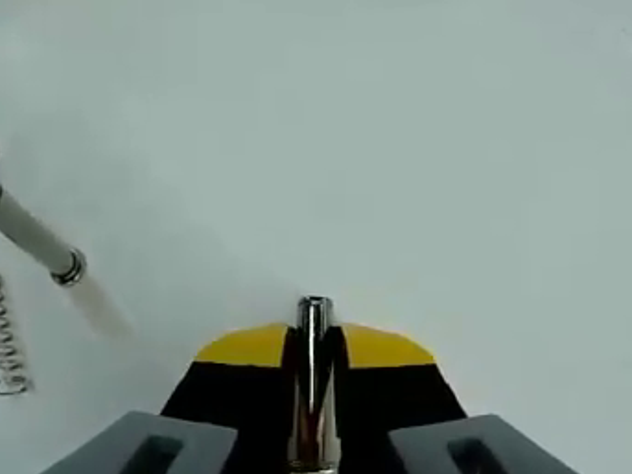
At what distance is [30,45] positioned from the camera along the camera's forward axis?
20.0 cm

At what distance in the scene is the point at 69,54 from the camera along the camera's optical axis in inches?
7.64

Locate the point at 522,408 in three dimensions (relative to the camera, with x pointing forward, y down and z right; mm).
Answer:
(120, 67, 75)

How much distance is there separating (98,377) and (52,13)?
0.275m

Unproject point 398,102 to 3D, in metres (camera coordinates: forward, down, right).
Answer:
(0.181, -0.065, 0.042)

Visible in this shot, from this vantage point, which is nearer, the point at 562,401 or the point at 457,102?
the point at 562,401

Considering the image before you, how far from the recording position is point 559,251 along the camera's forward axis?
148 millimetres

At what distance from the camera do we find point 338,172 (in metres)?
0.162

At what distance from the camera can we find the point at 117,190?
0.504 ft

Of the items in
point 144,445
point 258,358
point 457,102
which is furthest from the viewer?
point 457,102

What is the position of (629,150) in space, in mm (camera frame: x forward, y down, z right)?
(176, -40, 190)

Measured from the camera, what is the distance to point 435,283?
0.466ft

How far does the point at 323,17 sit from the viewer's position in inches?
8.36

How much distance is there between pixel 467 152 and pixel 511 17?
0.150 meters

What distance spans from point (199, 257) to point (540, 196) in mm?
150

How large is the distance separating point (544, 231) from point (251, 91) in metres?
0.154

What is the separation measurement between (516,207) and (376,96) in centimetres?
8.7

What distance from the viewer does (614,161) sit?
0.171 metres

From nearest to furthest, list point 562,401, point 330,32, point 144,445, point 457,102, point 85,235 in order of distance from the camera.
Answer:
point 144,445, point 562,401, point 85,235, point 457,102, point 330,32

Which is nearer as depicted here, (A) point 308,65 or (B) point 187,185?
(B) point 187,185

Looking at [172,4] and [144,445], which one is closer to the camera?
[144,445]

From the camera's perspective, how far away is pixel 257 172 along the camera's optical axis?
16.0 cm

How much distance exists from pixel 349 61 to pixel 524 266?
136mm
